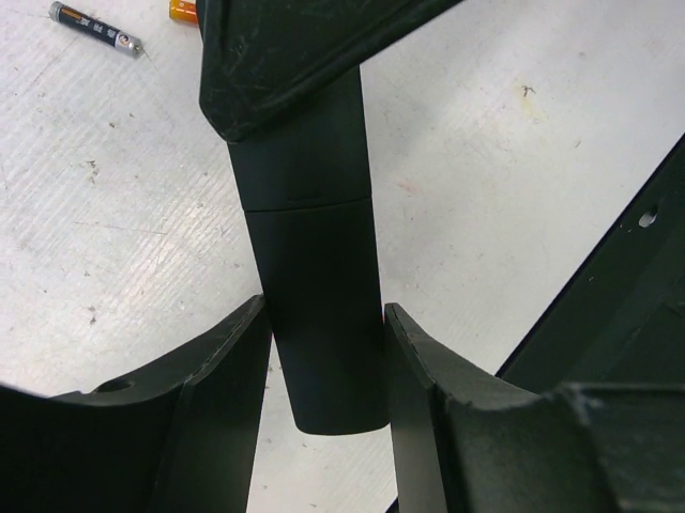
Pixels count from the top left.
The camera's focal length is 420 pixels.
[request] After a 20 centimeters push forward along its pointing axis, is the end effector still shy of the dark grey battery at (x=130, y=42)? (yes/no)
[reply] No
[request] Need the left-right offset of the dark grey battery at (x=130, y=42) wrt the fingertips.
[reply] Left 106 millimeters
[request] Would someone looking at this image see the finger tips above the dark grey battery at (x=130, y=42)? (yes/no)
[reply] No
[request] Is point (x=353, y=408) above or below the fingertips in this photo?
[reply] Below
